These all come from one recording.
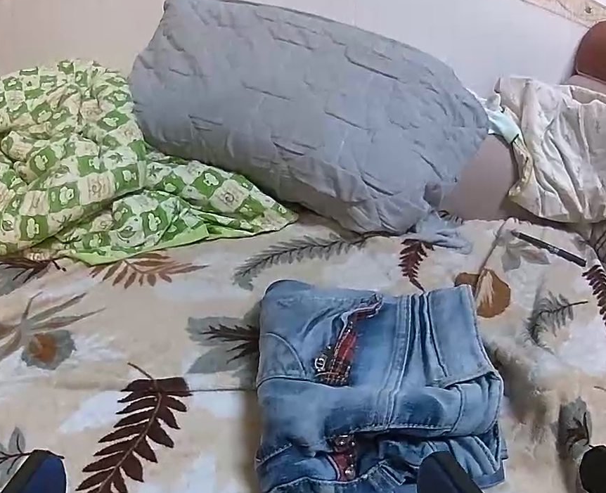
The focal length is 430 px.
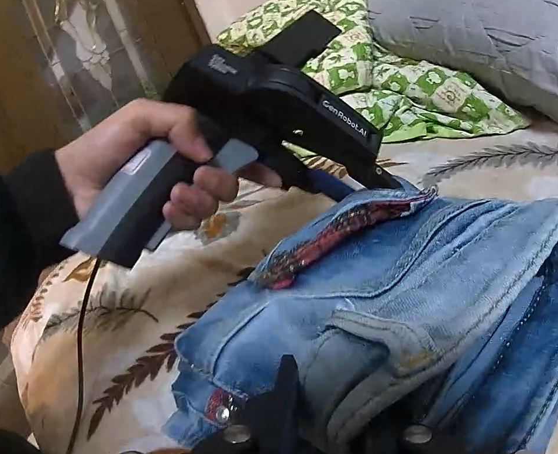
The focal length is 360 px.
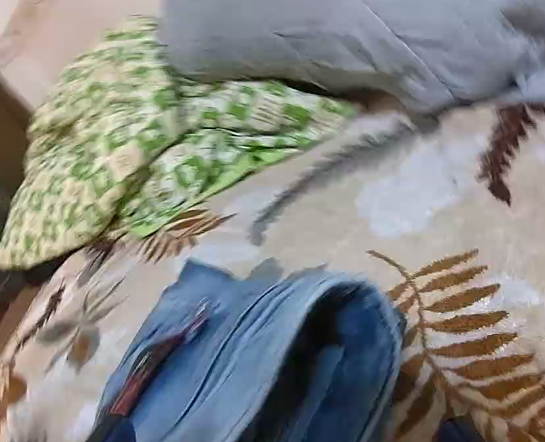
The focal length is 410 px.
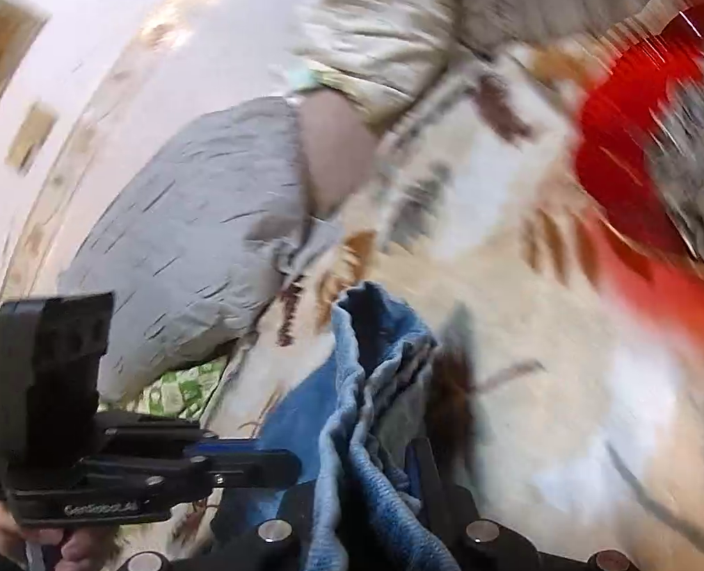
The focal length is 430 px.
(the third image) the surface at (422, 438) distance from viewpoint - 17.5 centimeters
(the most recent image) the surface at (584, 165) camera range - 16.1 centimeters
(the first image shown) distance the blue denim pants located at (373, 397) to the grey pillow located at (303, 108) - 48.8 centimeters
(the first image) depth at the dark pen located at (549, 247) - 71.1 centimeters
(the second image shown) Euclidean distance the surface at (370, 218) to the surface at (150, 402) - 19.6 centimeters
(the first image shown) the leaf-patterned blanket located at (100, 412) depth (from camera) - 31.9 centimeters
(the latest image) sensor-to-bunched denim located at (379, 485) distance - 9.4 centimeters
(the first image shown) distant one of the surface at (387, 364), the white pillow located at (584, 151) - the white pillow located at (584, 151)
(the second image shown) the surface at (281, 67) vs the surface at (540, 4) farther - the surface at (540, 4)
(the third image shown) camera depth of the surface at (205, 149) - 51.3 centimeters
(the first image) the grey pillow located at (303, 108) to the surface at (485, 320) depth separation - 14.8 centimeters
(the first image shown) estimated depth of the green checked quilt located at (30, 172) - 55.0 centimeters
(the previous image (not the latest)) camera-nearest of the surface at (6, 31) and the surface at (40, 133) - the surface at (40, 133)
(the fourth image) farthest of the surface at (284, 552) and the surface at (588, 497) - the surface at (588, 497)
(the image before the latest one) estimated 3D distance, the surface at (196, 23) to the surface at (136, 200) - 26.4 centimeters
